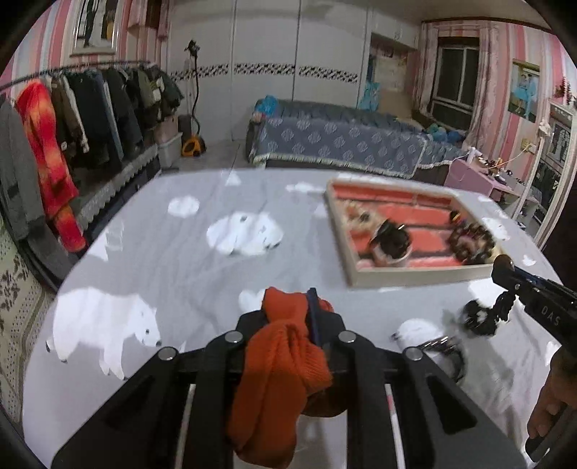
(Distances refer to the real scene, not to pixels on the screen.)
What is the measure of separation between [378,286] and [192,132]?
3242 millimetres

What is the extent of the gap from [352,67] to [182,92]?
8.475ft

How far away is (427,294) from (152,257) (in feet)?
1.24

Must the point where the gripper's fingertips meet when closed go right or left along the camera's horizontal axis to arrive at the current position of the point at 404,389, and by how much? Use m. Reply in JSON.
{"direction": "right", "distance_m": 0.039}

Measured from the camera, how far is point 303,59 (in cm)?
244.9

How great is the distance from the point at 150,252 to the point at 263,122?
126.0 centimetres

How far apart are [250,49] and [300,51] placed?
0.72 m

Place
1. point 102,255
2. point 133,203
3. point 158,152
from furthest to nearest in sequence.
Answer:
1. point 158,152
2. point 133,203
3. point 102,255

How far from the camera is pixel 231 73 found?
248.5 cm

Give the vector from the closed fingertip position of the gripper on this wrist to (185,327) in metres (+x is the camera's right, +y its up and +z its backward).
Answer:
(-0.106, -0.058, -0.067)

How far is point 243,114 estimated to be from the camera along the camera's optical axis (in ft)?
9.59

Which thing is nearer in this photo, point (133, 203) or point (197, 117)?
point (133, 203)

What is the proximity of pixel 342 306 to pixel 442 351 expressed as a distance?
13.3cm

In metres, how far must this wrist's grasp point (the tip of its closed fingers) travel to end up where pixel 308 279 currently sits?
0.13

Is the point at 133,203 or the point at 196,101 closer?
the point at 133,203

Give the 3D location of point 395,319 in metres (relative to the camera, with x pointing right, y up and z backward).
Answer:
(0.121, -0.094, -0.219)

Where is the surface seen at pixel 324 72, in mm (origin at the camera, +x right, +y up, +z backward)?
(526, 2435, -2596)

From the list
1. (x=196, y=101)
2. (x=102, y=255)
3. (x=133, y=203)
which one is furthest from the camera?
(x=196, y=101)

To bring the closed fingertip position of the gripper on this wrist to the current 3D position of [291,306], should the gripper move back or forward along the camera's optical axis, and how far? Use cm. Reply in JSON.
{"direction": "back", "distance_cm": 3.0}

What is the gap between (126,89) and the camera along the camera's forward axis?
104.3cm

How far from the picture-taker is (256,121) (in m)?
2.05

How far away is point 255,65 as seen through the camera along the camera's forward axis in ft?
8.07

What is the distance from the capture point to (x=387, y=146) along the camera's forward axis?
56.18 inches

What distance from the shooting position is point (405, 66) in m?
2.51

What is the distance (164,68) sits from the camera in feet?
7.21

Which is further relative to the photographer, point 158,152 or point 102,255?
point 158,152

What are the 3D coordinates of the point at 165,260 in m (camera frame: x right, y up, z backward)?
(-0.165, -0.031, -0.263)
